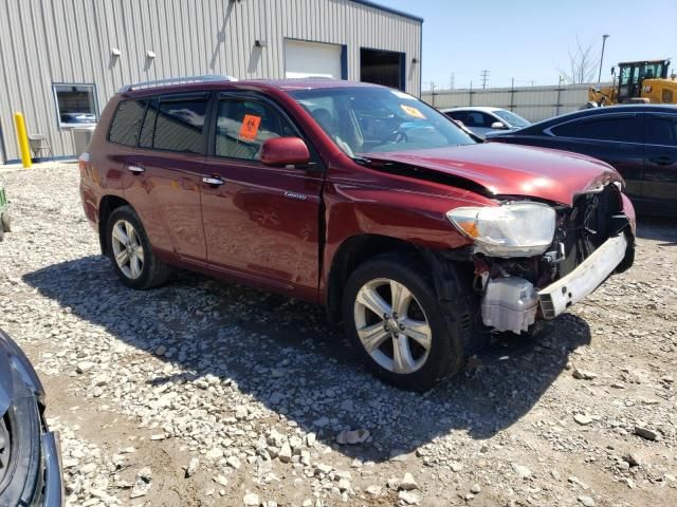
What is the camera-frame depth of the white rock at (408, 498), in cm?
249.5
